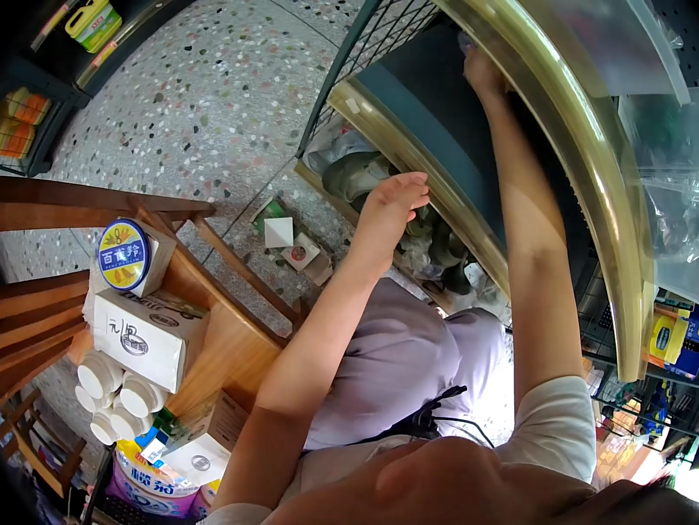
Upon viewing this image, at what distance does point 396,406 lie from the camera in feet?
1.085

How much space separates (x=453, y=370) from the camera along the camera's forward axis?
32.5 cm

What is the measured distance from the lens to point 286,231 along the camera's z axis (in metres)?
0.594

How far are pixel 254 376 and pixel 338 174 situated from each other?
1.243 ft

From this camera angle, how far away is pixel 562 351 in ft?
0.563

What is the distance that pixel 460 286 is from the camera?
1.967 ft

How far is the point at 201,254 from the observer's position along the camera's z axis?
0.678 m

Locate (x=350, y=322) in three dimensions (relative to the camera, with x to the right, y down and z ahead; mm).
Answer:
(1, 67, 295)

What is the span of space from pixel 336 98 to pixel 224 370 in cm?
38.4

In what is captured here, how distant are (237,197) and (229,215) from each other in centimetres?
5.3

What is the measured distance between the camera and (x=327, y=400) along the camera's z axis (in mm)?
370

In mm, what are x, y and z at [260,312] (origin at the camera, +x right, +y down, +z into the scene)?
(-259, 142, 740)

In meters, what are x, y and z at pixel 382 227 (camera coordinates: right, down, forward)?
(0.032, -0.035, 0.262)

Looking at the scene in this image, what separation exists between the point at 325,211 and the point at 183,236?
1.350ft

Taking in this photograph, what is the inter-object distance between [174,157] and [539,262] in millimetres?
849

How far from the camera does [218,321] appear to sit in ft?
1.017

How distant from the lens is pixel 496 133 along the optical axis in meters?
0.276
